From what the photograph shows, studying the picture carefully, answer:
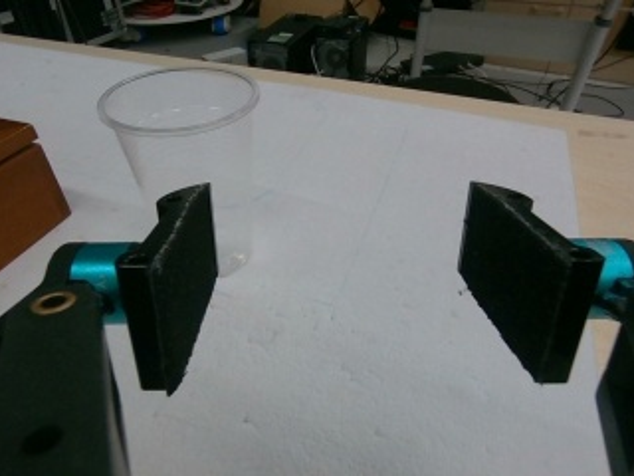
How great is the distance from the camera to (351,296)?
22.7 cm

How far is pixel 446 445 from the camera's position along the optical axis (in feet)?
0.555

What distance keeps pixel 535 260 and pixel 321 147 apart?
0.274m

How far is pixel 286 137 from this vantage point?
35.2 cm

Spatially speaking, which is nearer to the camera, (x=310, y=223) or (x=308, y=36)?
(x=310, y=223)

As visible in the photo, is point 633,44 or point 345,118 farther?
point 633,44

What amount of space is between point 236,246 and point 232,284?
0.021m

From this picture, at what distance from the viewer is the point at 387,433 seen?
17.2 cm

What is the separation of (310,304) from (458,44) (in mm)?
1800

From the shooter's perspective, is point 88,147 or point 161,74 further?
point 88,147

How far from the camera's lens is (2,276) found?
0.231 metres

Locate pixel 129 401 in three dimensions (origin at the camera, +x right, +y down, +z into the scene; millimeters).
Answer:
(-80, 70, 180)

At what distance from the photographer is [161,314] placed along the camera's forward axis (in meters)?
0.079

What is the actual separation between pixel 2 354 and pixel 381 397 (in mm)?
153

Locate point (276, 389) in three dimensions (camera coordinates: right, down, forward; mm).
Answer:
(-18, 66, 186)

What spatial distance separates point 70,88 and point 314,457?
43.0 centimetres

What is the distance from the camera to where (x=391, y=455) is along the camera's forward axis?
0.166 meters

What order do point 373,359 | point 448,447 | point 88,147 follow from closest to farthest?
point 448,447
point 373,359
point 88,147

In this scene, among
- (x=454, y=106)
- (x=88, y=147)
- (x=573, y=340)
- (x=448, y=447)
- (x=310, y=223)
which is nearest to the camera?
(x=573, y=340)

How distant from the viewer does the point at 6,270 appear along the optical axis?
0.235m

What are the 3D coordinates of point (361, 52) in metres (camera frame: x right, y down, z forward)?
(0.190, -0.791, 1.839)

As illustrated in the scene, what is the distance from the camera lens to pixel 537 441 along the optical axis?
0.558ft
